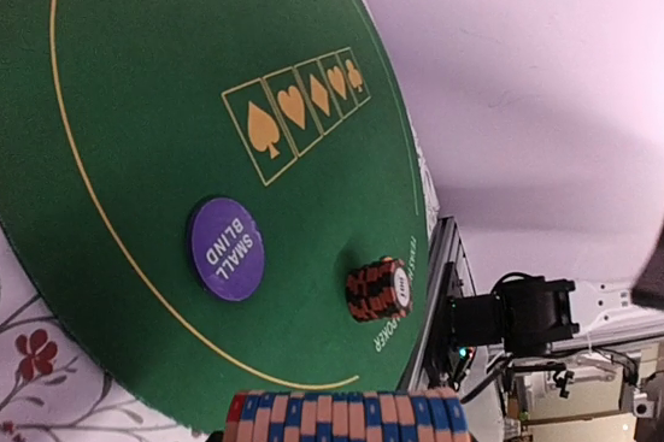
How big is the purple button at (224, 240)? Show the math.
Physical size ≈ 4.7 cm
Edges: (214, 198), (240, 300)
Size in pixels = √((240 - 214)² + (300 - 198)²) = 105 px
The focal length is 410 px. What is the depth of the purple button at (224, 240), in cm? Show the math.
Distance = focal length · physical size / size in pixels = 410 · 4.7 / 105 = 18.4 cm
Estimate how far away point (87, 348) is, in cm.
11.4
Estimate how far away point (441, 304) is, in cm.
46.9
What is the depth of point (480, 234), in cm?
67.2
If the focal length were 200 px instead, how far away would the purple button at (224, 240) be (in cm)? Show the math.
Distance = focal length · physical size / size in pixels = 200 · 4.7 / 105 = 9.0 cm
